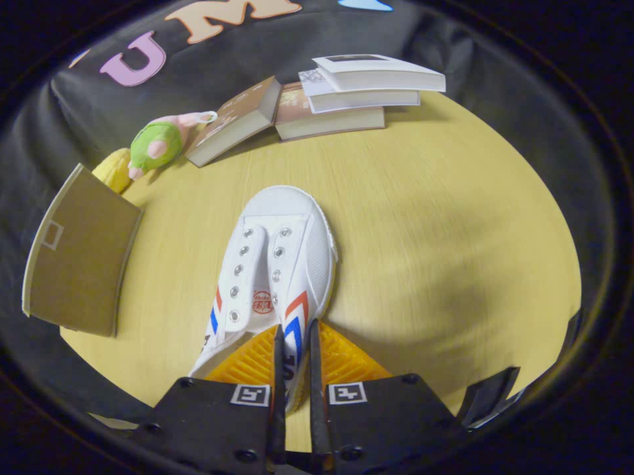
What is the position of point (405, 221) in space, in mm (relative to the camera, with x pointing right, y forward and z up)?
(85, 196, 18)

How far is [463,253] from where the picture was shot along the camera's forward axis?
168mm

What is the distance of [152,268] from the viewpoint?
24.7cm

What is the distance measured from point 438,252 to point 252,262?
16.1 cm

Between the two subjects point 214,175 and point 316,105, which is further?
point 214,175

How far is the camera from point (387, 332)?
0.513 ft

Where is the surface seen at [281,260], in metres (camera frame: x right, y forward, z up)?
(-0.026, 0.158, -0.019)

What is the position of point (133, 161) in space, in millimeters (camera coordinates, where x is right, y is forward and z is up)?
(-384, 311, 195)

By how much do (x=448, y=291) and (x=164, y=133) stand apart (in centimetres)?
53.2

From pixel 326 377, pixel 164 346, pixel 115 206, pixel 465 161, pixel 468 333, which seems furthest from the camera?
pixel 115 206

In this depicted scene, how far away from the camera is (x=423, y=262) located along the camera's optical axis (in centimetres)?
17.5

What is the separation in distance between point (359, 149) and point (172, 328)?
34.9 centimetres

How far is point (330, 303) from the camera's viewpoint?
0.179m

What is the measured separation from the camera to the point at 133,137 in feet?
1.904

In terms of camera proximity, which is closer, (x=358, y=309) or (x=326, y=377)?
(x=326, y=377)

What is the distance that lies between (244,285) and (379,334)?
11.8 cm

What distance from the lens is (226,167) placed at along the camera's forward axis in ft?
0.997

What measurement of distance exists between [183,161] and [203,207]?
0.196m

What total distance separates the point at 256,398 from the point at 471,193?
0.882ft

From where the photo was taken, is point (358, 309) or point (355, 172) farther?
point (355, 172)

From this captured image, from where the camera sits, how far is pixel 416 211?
198 millimetres

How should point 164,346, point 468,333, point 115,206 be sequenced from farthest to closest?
point 115,206 → point 164,346 → point 468,333

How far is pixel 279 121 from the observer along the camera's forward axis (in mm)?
282
